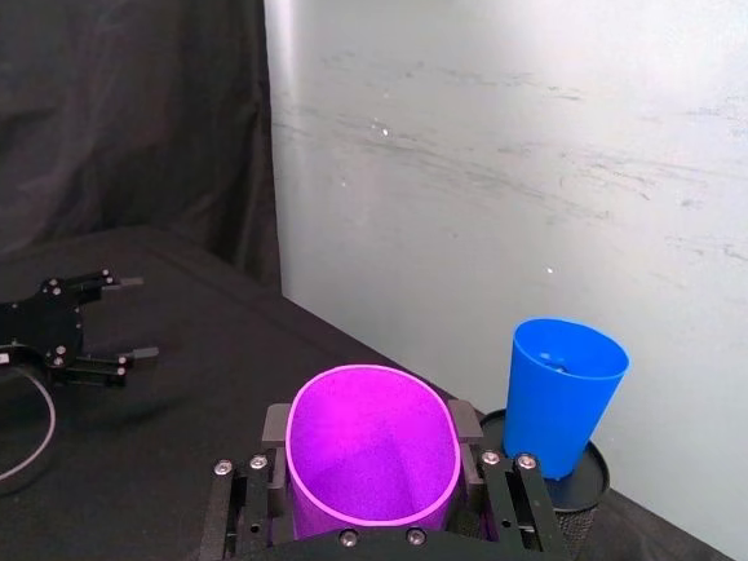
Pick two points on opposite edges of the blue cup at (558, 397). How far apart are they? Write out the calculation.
Physical size ≈ 5.4 cm
Edges: (511, 372), (600, 419)
Apparent size = √((600 − 511)² + (419 − 372)²) = 101 px
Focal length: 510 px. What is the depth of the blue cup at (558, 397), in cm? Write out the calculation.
Depth = focal length × physical size ÷ apparent size = 510 × 5.4 ÷ 101 = 27.3 cm
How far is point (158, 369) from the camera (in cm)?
53.1
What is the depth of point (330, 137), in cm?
95.6
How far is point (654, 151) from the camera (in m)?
0.595
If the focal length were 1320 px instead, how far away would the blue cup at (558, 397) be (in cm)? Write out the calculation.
Depth = focal length × physical size ÷ apparent size = 1320 × 5.4 ÷ 101 = 70.6 cm
